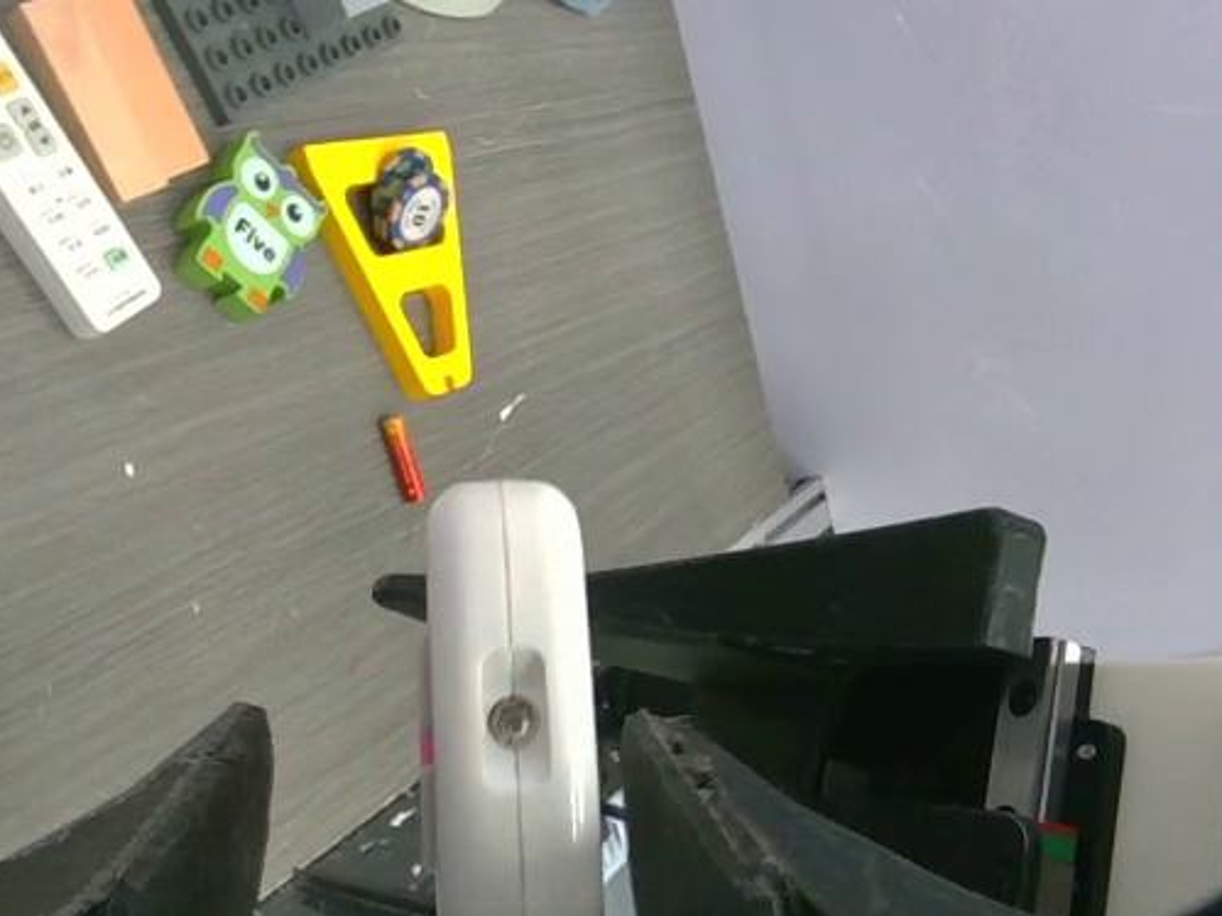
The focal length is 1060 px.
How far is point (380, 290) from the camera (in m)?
0.50
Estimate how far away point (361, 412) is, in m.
0.51
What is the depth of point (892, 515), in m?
0.83
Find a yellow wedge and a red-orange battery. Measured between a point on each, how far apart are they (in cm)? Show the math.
Yellow wedge: at (412, 270), depth ~ 51.9 cm
Red-orange battery: at (400, 459), depth ~ 52.1 cm
Difference across the image ~ 9.3 cm
Depth difference = 52.1 - 51.9 = 0.2 cm
Straight-line distance = sqrt(difference across the image**2 + depth difference**2) = sqrt(9.3**2 + 0.2**2) = 9.3 cm
